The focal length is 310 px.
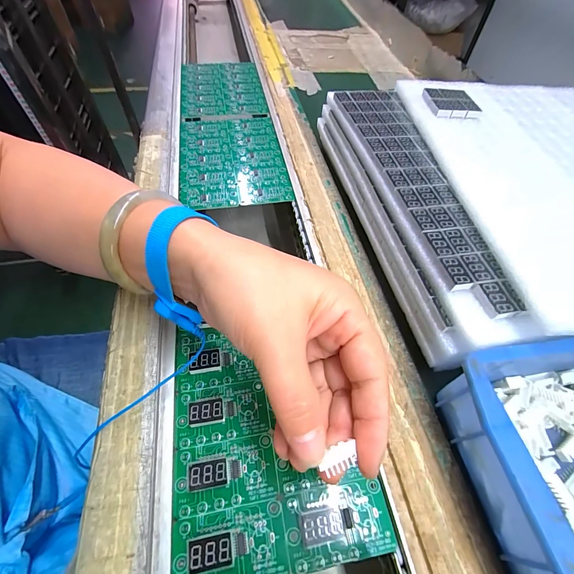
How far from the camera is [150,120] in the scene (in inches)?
16.25

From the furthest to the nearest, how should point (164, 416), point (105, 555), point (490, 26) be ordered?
point (490, 26), point (164, 416), point (105, 555)

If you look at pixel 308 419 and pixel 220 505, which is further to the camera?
pixel 220 505

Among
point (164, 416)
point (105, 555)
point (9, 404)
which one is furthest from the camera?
point (9, 404)

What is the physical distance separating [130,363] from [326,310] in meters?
0.155

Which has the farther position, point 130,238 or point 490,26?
point 490,26

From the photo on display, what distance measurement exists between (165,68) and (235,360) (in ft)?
1.732

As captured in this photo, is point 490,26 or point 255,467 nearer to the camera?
point 255,467

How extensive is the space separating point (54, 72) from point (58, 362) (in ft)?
2.531

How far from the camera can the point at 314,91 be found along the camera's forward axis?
0.483 m

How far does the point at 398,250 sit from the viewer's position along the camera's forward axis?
0.769 ft

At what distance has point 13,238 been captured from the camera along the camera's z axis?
0.231 metres

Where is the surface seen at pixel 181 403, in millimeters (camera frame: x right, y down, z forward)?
(-74, 82, 214)

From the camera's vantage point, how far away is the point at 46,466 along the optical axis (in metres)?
0.316

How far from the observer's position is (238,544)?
0.564 ft

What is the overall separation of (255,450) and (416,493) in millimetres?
100

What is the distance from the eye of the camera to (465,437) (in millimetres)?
186

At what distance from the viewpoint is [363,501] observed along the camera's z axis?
186 millimetres

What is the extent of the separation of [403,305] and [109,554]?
9.16 inches

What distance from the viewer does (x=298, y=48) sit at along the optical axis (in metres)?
0.601

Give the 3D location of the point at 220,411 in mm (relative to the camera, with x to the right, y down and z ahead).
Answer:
(-45, 84, 206)

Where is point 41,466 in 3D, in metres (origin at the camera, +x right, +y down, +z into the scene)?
(-0.250, 0.183, 0.311)

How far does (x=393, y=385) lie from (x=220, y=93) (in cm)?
50.2
